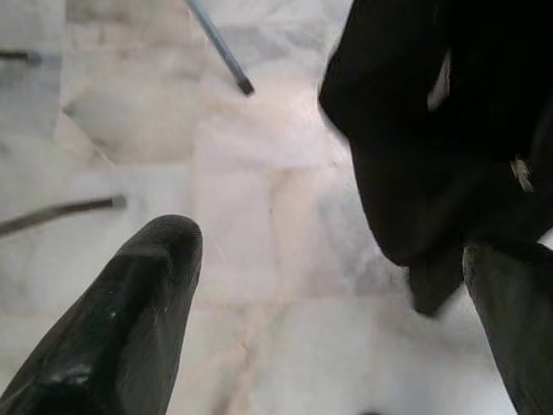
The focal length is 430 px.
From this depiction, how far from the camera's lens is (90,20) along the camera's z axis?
0.995 meters

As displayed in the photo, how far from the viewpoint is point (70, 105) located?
3.022 ft

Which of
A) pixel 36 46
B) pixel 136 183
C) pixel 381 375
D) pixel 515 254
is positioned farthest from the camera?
pixel 36 46

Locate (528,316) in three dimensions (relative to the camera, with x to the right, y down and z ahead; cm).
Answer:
(4.5, 1.9, 7.4)

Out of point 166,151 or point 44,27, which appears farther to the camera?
point 44,27

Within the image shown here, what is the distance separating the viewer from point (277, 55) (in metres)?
0.894

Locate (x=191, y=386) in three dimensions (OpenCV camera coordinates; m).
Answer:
(-0.140, 0.294, 0.709)

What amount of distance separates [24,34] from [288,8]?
627mm

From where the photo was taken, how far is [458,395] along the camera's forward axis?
25.59 inches

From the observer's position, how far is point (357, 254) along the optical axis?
0.743m

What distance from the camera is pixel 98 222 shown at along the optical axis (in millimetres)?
833

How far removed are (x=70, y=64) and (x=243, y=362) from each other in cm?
75.0

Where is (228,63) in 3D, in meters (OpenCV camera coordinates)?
(-0.096, -0.284, 0.834)

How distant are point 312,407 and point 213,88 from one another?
24.89 inches

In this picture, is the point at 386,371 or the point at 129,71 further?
the point at 129,71

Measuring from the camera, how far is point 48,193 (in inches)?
34.01

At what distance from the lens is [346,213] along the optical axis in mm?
765

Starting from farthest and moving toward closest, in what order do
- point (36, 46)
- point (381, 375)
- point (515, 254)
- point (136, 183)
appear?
1. point (36, 46)
2. point (136, 183)
3. point (381, 375)
4. point (515, 254)

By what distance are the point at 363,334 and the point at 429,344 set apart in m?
0.106

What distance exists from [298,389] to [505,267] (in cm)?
66.9

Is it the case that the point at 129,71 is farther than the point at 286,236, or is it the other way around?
the point at 129,71

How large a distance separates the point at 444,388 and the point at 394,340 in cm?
10.1

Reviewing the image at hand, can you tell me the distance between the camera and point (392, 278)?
28.28 inches
